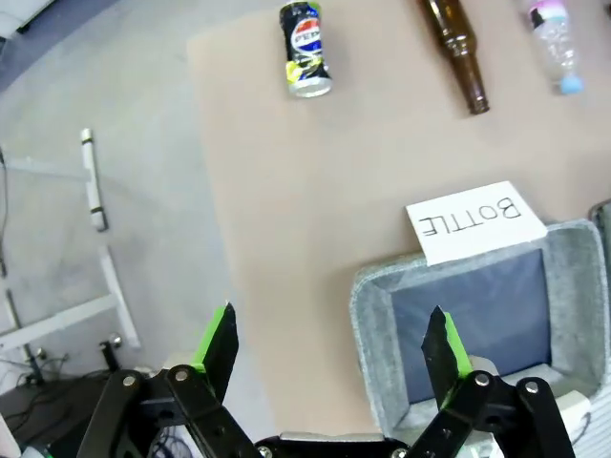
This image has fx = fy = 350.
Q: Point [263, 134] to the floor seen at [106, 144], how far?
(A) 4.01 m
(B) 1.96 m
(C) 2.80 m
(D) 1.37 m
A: D
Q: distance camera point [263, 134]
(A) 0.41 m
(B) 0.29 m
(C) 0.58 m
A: A
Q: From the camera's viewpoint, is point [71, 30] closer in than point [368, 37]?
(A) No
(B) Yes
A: A
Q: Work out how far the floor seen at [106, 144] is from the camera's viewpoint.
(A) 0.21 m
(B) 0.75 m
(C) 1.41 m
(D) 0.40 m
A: C
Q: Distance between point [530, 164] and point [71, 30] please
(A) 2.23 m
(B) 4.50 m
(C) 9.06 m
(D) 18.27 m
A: A
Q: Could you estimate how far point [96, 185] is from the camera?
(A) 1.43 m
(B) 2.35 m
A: A
